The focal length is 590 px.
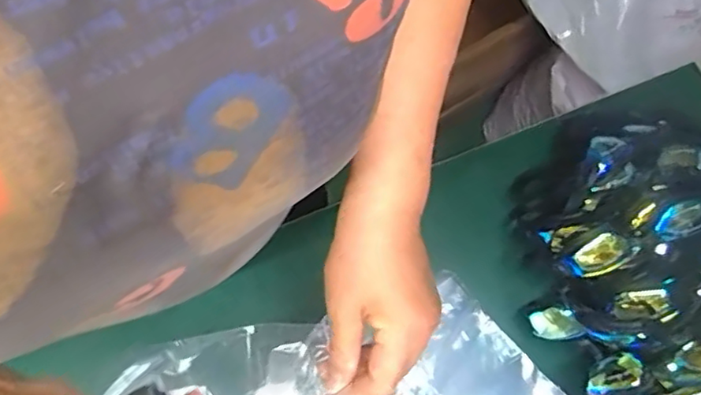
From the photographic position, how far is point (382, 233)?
37.7 cm

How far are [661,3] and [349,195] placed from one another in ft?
2.87

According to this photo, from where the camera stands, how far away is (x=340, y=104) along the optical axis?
23.8 cm

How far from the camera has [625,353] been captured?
543 mm

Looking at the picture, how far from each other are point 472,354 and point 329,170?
420mm

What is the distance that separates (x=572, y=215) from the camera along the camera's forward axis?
0.60m

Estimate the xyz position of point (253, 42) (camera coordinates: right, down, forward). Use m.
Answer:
(-0.033, -0.051, 0.192)

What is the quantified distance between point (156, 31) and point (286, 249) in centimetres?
50.6

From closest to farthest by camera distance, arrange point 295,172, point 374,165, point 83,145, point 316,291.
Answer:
point 83,145 → point 295,172 → point 374,165 → point 316,291

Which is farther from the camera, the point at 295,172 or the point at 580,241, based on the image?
the point at 580,241

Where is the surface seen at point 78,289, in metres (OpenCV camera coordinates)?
(-0.111, 0.037, 0.229)

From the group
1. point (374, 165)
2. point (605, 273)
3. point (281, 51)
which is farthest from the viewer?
point (605, 273)

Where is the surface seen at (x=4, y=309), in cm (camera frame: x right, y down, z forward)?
(-12.9, 4.2, 20.9)

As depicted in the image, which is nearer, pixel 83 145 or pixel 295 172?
pixel 83 145

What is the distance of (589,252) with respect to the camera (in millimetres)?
589

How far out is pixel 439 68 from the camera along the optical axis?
0.39 m

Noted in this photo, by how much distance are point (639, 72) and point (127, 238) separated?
3.283ft

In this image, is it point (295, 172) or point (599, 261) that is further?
point (599, 261)

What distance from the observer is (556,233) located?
593mm

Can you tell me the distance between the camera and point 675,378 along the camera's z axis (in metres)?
0.51

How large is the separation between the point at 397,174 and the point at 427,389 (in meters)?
0.30

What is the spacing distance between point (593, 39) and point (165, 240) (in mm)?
967

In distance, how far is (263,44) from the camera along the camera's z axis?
0.640 feet
